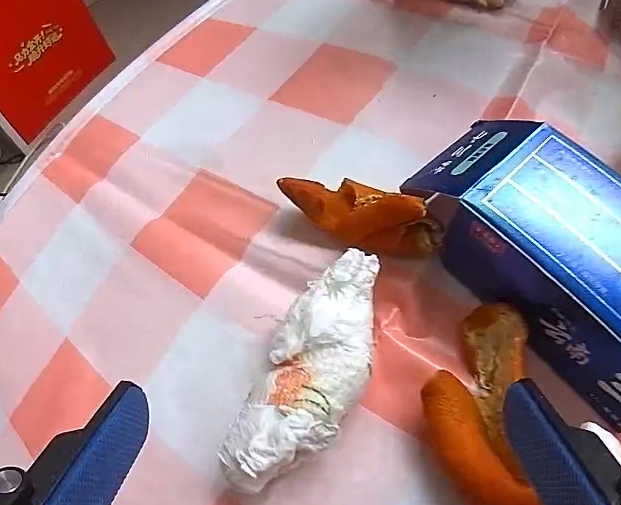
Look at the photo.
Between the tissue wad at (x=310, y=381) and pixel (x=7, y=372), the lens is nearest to the tissue wad at (x=310, y=381).
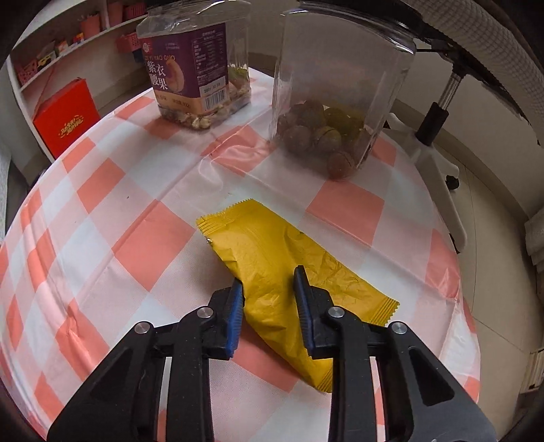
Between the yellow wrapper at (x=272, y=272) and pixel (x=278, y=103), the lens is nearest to the yellow wrapper at (x=272, y=272).
